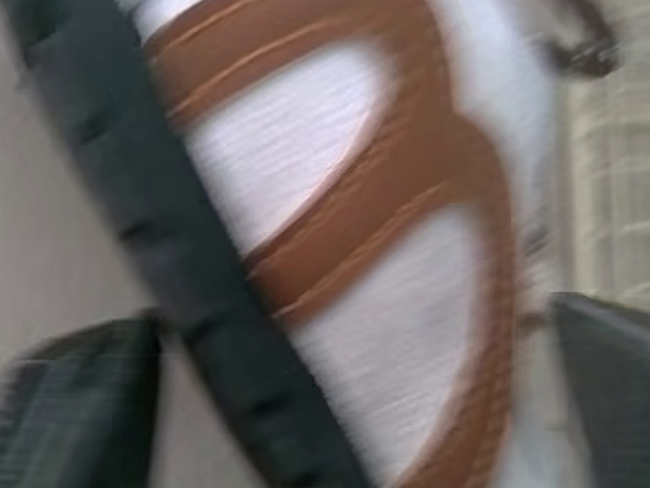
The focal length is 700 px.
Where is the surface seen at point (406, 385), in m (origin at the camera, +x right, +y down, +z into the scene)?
(0.011, 0.018, 0.092)

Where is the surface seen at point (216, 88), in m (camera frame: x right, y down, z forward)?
(-0.013, -0.018, 0.082)

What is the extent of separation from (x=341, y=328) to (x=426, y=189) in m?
0.02

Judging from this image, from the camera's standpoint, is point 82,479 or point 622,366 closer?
point 82,479

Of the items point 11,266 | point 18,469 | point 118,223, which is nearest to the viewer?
point 18,469

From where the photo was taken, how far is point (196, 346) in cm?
8.5

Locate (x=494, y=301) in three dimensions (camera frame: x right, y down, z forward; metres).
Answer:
(0.023, 0.008, 0.098)

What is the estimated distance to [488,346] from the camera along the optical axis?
3.82 inches

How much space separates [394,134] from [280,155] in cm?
1.6

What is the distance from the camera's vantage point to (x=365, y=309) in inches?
3.51

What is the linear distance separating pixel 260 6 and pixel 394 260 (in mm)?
35

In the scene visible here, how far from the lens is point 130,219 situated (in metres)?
0.08

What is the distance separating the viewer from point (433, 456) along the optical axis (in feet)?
0.30

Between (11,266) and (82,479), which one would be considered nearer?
(82,479)

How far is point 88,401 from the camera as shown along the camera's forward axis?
0.240ft

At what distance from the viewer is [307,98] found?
90mm

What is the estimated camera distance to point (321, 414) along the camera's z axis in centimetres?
8.7

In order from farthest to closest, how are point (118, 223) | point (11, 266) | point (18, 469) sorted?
point (11, 266), point (118, 223), point (18, 469)

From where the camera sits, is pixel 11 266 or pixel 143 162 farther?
pixel 11 266

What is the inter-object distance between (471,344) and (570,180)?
0.11 m

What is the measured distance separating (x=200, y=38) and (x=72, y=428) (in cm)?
4.5

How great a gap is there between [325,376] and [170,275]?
2.3 centimetres

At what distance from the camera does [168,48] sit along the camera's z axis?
0.263 ft
